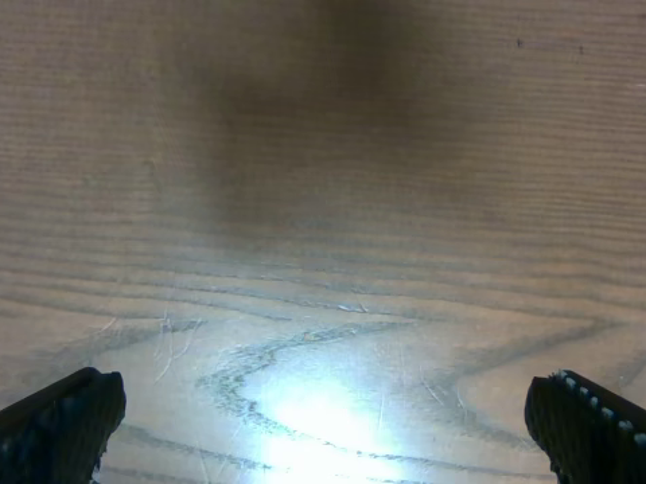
Q1. How far away does the spot at (148, 320) sit from the point where this was shot? Report lengths in cm. No need to be exact. Spell it out.
A1. Twenty-three centimetres

Q2. What's the camera's distance to the spot at (213, 253)? Report lengths in cm. No need to be exact. Spell it out.
A2. Twenty-three centimetres

Q3. Checking: how far is the spot at (272, 26) from my camera right now? Report lengths in cm. No need to be exact. Spell it out.
A3. Twenty-two centimetres

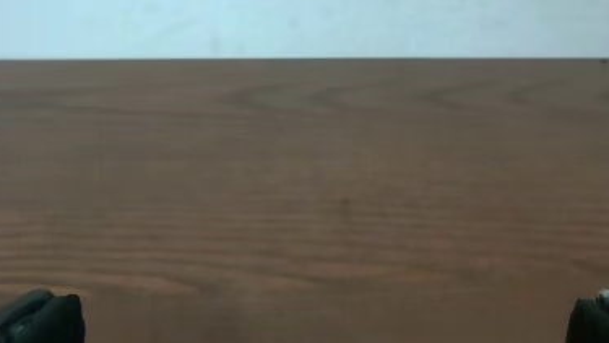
Q4. How far away does the spot at (293, 295) sit from the point where this was shot? Report lengths in cm. No need to be exact. Spell it out.
A4. Thirty-three centimetres

Q5. What's the camera's distance to the spot at (517, 290)? Report lengths in cm. No need to be exact. Spell it out.
A5. Thirty-three centimetres

Q6. Checking: how far is the spot at (8, 12) from my camera right now? Report lengths in cm. No need to be exact. Spell it out.
A6. Fifty-eight centimetres

